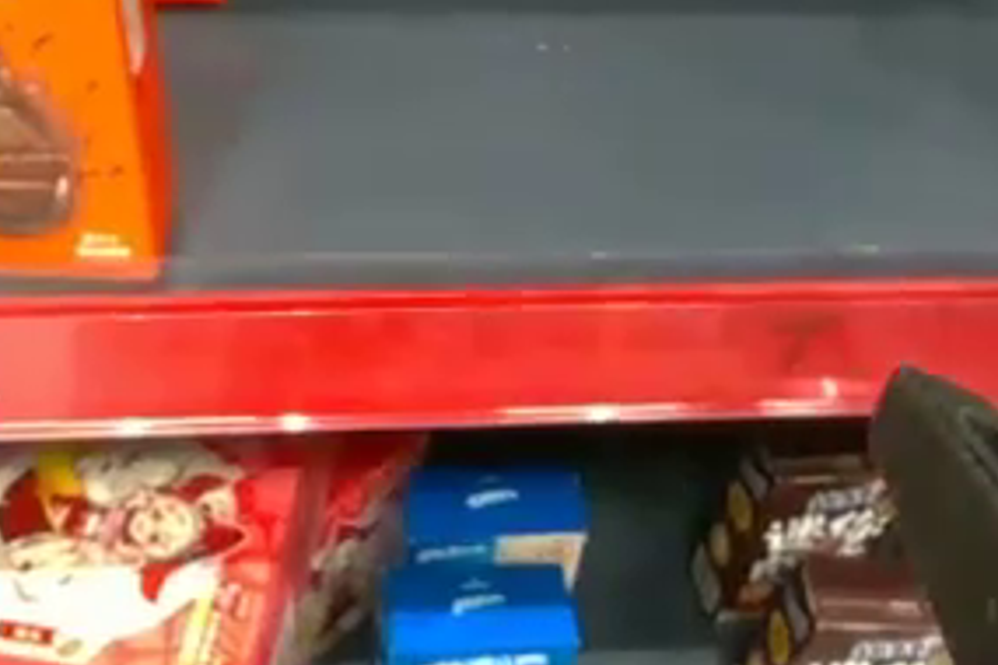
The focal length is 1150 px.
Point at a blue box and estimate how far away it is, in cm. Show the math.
Pixel: (474, 621)
Opposite edges: (383, 663), (572, 663)
Apparent size = 572 - 383 = 189 px
Actual size ≈ 9.8 cm
Distance from the camera = focal length * actual size / apparent size = 1150 * 9.8 / 189 = 59.6 cm
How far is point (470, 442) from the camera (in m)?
0.649
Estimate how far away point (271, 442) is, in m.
0.517
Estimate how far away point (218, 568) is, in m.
0.473
